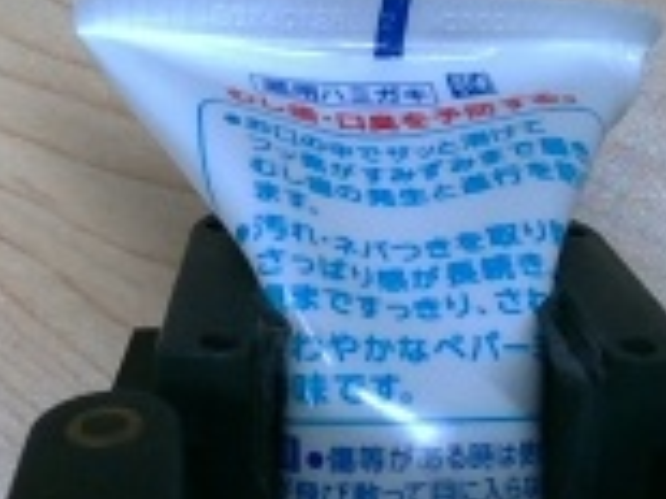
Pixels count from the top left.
white tube (x, y) = (x=380, y=294)
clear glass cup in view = No.
3D distance between the surface at (x=470, y=2) and the surface at (x=100, y=135) = 53 mm.
